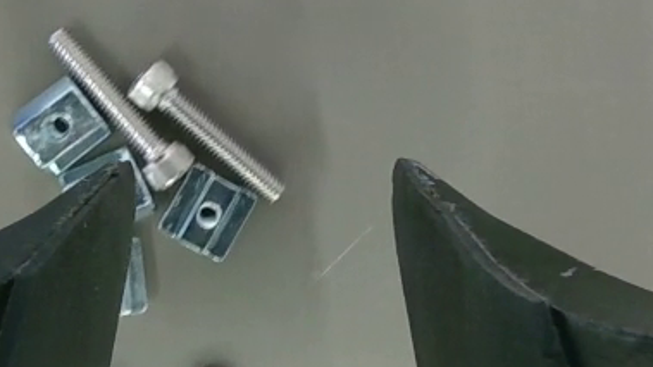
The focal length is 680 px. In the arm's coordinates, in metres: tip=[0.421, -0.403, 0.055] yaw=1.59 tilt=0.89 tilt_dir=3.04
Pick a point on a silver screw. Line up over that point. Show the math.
Silver screw: at (166, 159)
Where the gripper would land: (246, 164)
Offset right in the picture ≈ -0.020 m
Offset up in the picture ≈ 0.001 m
Picture right, in the arm's axes = (cos(yaw), sin(yaw)) = (cos(1.59), sin(1.59)) = (-0.019, 1.000)
Picture up, in the arm's axes = (-sin(yaw), cos(yaw)) = (-1.000, -0.019)
Move = offset right × picture right + offset up × picture up = -0.020 × (-0.019, 1.000) + 0.001 × (-1.000, -0.019) = (-0.001, -0.020) m
New position = tip + move = (0.421, -0.403) + (-0.001, -0.020) = (0.420, -0.423) m
Length of the move = √((-0.001)² + (-0.020)²) = 0.02002 m
Lined up to begin with (within 0.02 m)? 0.02002 ≥ 0.02, so no
